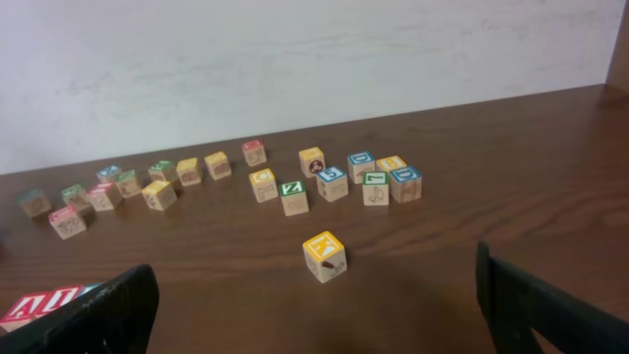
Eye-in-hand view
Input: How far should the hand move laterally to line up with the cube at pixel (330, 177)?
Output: 22 mm right
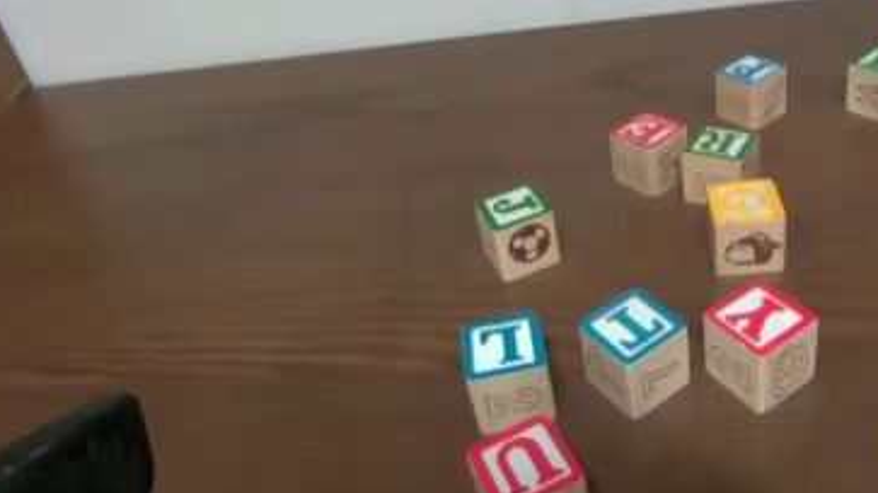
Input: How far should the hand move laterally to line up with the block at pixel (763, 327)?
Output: 88 mm right
